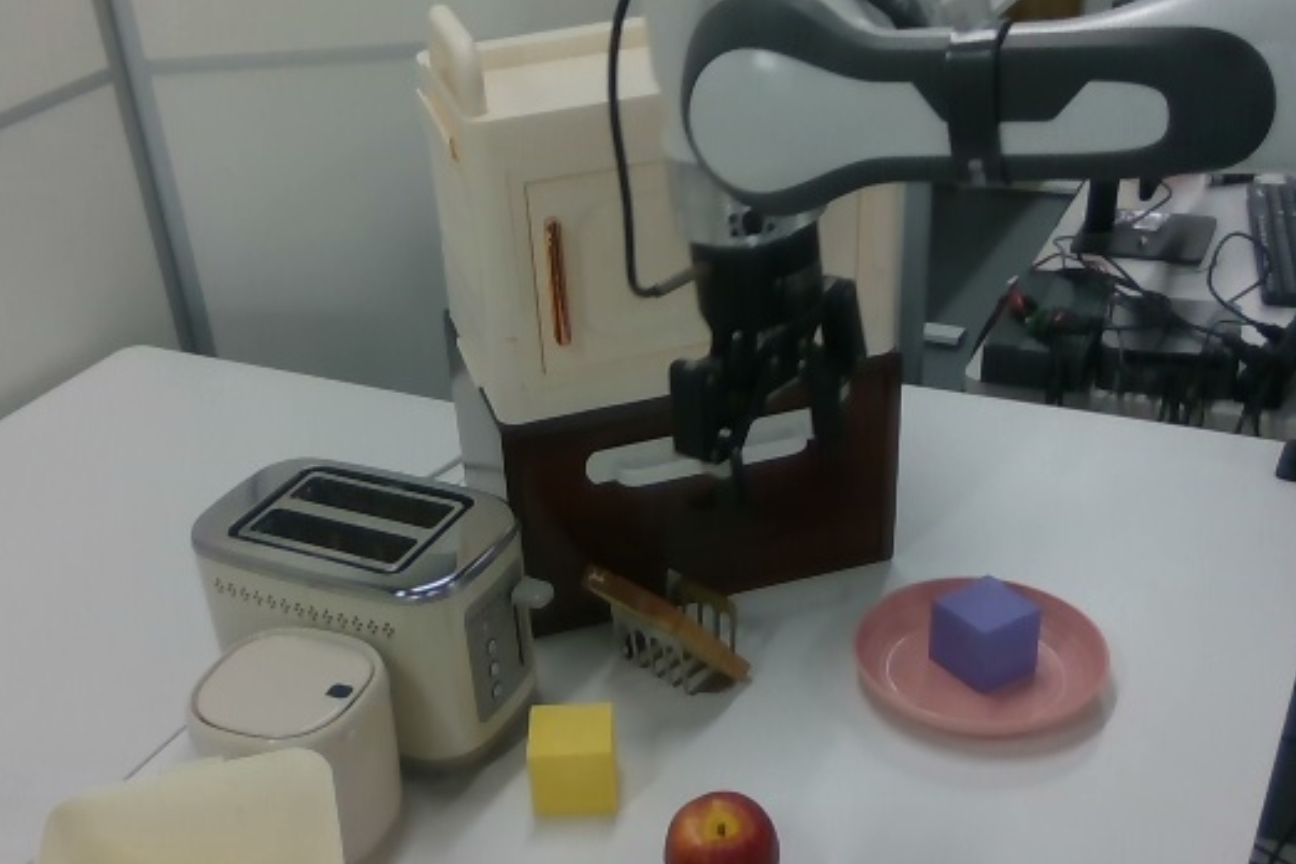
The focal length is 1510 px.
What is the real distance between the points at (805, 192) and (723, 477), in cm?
24.8
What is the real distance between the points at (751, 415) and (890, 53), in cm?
28.5
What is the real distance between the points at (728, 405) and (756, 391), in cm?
2.1
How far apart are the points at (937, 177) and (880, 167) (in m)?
0.03
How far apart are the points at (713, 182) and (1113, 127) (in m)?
0.25
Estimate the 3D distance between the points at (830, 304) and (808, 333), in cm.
4.1
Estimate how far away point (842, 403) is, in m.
0.96
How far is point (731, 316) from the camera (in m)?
0.87
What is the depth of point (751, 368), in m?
0.89
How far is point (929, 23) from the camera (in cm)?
71.0
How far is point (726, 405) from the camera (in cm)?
90.3
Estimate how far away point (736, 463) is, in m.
0.91
